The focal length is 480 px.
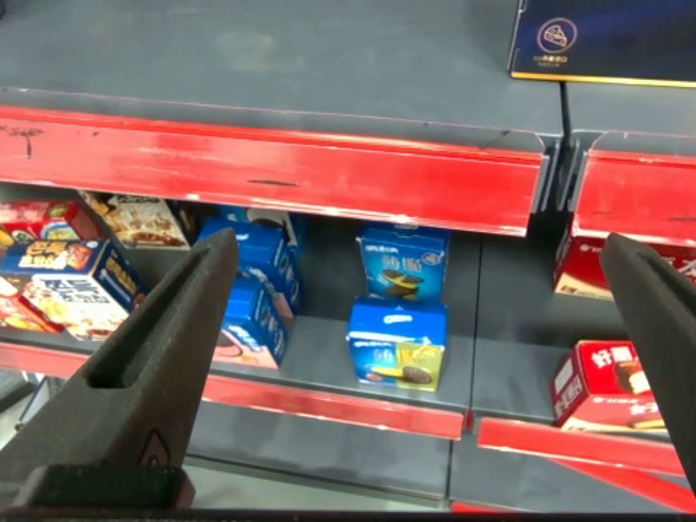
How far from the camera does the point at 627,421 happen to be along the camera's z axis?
18.95 inches

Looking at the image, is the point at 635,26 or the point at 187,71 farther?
the point at 187,71

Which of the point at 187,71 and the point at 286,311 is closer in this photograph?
the point at 187,71

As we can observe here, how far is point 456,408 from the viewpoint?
21.42 inches

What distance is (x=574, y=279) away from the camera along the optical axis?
1.898 feet

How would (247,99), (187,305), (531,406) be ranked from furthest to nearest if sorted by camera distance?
(531,406), (247,99), (187,305)

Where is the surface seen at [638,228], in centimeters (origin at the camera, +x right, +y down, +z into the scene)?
(13.9, -1.6, 21.5)

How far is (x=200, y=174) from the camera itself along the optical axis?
0.253 metres

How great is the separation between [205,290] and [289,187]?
0.485 feet

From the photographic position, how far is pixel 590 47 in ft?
0.675

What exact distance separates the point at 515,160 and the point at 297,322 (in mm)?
450

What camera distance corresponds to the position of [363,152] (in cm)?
22.1

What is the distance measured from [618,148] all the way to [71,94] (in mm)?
268

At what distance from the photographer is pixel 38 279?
0.516 m

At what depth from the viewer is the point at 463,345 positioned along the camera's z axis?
0.583 metres

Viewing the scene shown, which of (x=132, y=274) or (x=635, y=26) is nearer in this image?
(x=635, y=26)

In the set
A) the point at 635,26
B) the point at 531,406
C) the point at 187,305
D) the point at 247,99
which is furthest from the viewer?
the point at 531,406

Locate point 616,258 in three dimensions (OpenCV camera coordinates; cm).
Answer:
(6.6, -0.1, 11.1)

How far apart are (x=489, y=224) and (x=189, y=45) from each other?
7.55 inches

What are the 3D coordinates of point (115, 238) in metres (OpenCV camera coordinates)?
(-0.329, -0.032, 0.705)

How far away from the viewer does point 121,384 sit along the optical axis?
0.085 m

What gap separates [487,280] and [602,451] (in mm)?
244

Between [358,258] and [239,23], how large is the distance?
405 mm
